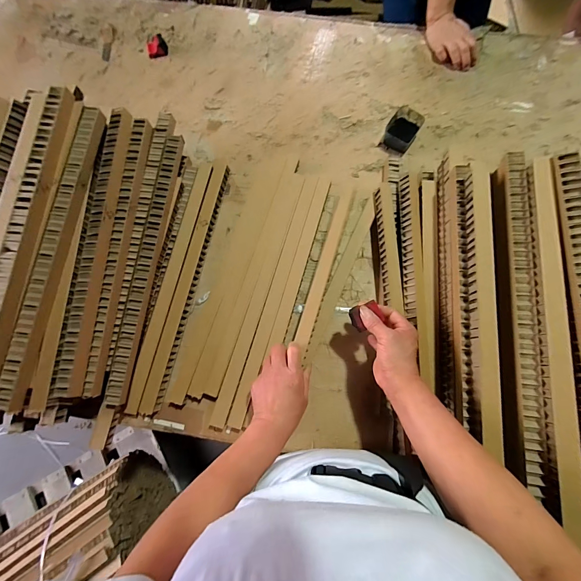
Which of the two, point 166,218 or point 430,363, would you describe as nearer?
point 430,363

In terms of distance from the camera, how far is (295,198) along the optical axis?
62.0 cm

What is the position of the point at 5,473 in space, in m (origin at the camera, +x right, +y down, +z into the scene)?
(-1.082, 0.695, 1.184)

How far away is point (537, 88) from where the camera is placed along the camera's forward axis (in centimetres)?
67.4

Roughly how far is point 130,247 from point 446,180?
564 mm

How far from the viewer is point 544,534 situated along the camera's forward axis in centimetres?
28.0

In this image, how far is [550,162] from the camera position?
43.6 cm

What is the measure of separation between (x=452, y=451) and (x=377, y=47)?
84.6cm

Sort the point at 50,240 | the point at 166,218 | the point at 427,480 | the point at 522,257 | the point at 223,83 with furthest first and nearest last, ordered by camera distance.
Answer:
1. the point at 223,83
2. the point at 166,218
3. the point at 50,240
4. the point at 522,257
5. the point at 427,480

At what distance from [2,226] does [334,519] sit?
1.907 ft

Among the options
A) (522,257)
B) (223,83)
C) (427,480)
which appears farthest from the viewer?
(223,83)

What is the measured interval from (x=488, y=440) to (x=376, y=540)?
0.263 meters

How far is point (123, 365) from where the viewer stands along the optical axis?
517 mm

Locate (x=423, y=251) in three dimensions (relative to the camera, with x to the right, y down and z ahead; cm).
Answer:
(23.5, -6.9, 55.3)

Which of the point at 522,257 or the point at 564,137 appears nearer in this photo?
the point at 522,257

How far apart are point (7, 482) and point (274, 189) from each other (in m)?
1.514

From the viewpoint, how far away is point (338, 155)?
0.662 m

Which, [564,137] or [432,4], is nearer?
[564,137]

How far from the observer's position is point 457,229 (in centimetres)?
49.0

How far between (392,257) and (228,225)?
322 mm

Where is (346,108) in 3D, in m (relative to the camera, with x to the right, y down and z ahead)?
(0.124, -0.403, 0.691)

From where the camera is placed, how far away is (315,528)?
0.718ft

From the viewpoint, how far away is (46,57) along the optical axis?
77.9cm
